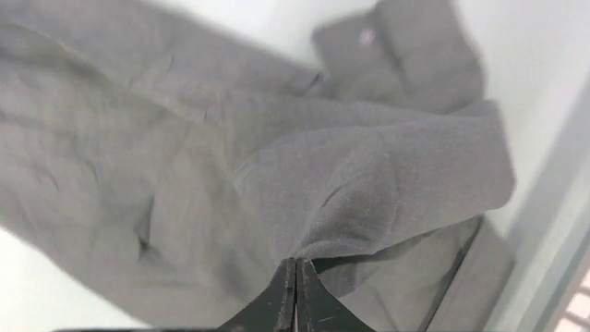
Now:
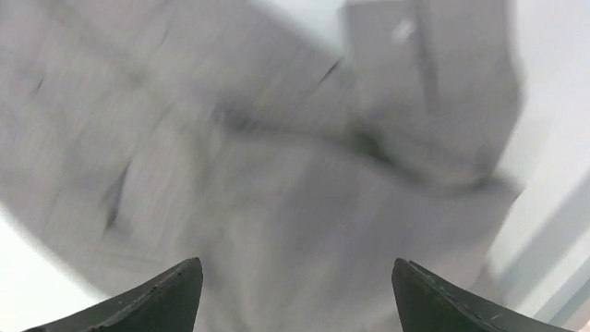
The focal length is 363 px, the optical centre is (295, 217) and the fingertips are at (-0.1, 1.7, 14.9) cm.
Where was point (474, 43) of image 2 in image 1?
[430, 35]
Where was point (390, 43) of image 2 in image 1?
[358, 50]
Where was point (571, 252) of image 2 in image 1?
[564, 206]
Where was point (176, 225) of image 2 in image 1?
[201, 243]
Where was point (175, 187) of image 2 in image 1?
[196, 208]
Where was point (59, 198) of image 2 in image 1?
[96, 239]
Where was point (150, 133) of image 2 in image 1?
[168, 165]
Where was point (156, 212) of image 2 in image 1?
[182, 235]
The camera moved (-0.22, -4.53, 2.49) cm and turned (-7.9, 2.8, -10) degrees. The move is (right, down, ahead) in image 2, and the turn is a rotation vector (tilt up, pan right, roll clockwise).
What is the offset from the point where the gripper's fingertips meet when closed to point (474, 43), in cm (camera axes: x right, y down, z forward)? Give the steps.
Match in image 1: (430, 35)
Lens distortion: small
With the camera's turn undone = (430, 35) rotated by (7.9, -2.8, 10) degrees = (455, -1)
Disparity in y = -1 - 43 = -44 px
Pixels from centre = -1 - 217 = -218 px
Depth = (focal length · move down - pixels from centre · move ahead) / disparity = (363 · (-4.53) - (-218) · 2.49) / (-44) = (-1644.39 - (-542.82)) / (-44) = -1101.57 / (-44) = 25.0 cm
Right of the camera ≈ 12.5 cm
Down from the camera ≈ -12.0 cm
Offset = (right, down, depth) - fingertips = (12.5, -12.0, 25.0) - (-0.1, 1.7, 14.9) = (12.6, -13.7, 10.1) cm
If I closed now, would that point be between the fingertips? no
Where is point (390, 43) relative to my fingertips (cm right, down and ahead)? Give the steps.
Match in image 1: (358, 50)
Lens distortion: small
With the camera's turn undone = (358, 50) rotated by (7.9, -2.8, 10) degrees = (378, 0)
Disparity in y = 0 - 43 = -43 px
Pixels from centre = 0 - 217 = -217 px
Depth = (focal length · move down - pixels from centre · move ahead) / disparity = (363 · (-4.53) - (-217) · 2.49) / (-43) = (-1644.39 - (-540.33)) / (-43) = -1104.06 / (-43) = 25.7 cm
Right of the camera = (x - centre x) · depth / focal length = (390 - 295) · 25.7 / 363 = 6.7 cm
Down from the camera = (y - centre y) · depth / focal length = (43 - 217) · 25.7 / 363 = -12.3 cm
Offset = (right, down, depth) - fingertips = (6.7, -12.3, 25.7) - (-0.1, 1.7, 14.9) = (6.8, -14.0, 10.8) cm
If I closed now, would that point be between the fingertips? no
